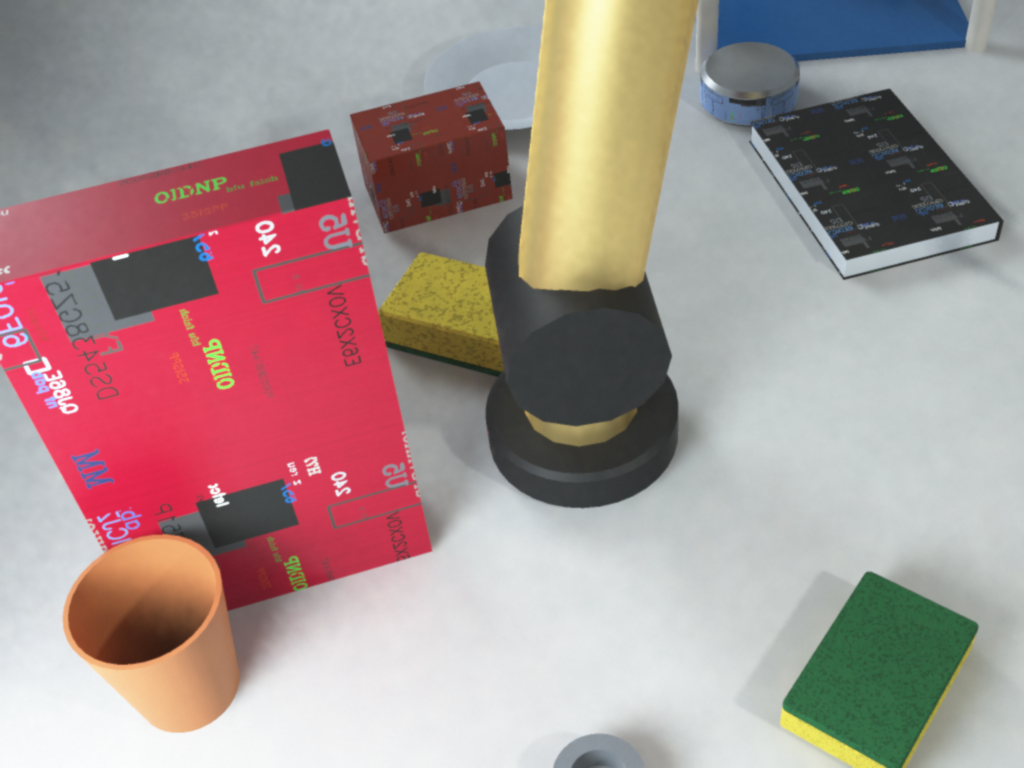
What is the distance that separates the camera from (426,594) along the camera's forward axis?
0.801 metres

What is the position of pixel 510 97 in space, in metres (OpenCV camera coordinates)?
(-0.001, -0.260, 1.156)

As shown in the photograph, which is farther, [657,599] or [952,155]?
[952,155]

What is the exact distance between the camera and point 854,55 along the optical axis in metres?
1.158

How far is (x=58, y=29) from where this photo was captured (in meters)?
1.317

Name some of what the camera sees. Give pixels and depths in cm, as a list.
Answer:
- can [749, 82]: 108.6 cm
- book [872, 184]: 100.2 cm

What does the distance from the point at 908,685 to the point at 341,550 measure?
1.128ft

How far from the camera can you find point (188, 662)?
689 mm

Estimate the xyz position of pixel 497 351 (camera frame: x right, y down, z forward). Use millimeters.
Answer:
(-10, -23, 902)

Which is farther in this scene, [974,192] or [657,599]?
[974,192]

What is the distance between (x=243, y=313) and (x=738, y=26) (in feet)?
2.365

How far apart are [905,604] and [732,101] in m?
0.507

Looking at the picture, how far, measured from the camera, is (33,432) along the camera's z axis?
927mm

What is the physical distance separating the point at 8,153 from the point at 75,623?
0.622 metres

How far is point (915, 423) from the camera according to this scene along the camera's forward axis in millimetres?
860

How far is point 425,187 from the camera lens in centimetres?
102.5

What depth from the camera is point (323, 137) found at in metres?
0.644

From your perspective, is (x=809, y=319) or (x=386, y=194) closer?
(x=809, y=319)
